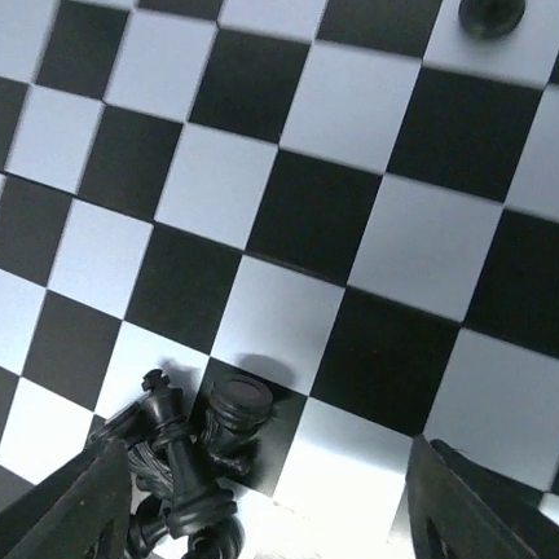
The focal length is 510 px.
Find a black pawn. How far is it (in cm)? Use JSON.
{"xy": [491, 10], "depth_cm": 12.3}
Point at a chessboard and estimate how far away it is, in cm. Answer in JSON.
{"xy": [316, 192], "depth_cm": 14.3}
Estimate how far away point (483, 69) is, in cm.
13.1
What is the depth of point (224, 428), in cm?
13.6
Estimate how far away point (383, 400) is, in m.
0.135
